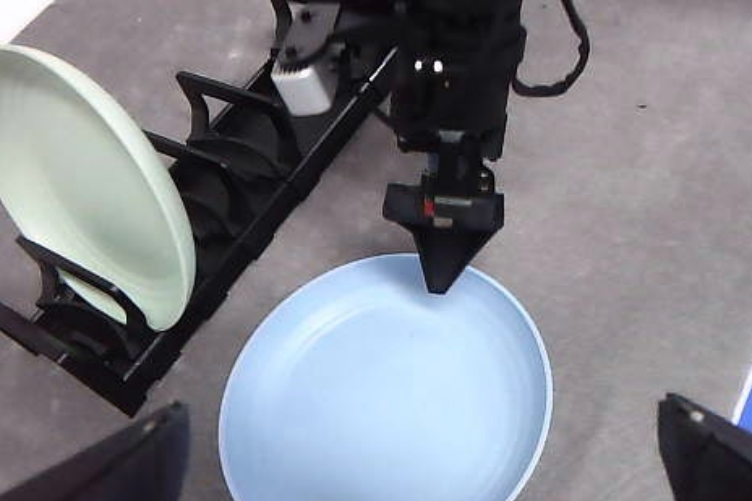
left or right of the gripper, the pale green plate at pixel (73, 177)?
left

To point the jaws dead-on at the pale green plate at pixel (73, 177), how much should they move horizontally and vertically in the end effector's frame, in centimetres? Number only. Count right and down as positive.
[-23.3, 4.0]

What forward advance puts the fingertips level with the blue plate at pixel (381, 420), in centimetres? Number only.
27.2

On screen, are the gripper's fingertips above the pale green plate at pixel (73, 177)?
no

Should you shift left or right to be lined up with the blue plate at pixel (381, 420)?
left

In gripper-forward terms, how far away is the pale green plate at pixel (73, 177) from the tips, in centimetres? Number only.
36.6

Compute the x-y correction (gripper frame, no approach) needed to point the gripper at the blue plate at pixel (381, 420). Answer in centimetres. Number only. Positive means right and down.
[-2.7, 16.8]

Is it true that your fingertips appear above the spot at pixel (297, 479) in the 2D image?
yes

